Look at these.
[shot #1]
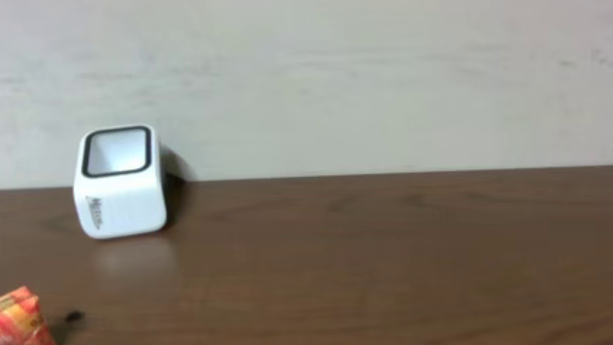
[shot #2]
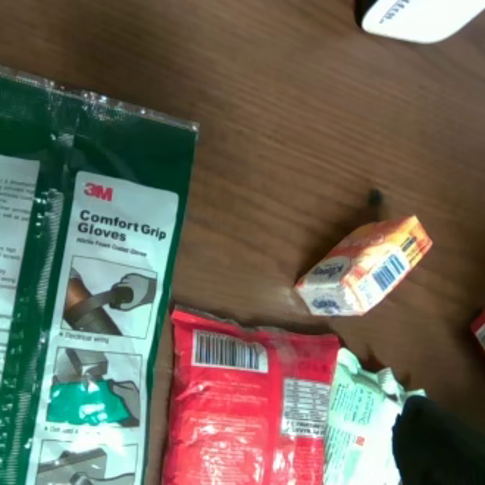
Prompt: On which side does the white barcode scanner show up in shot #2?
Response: right

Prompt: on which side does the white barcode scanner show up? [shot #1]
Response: left

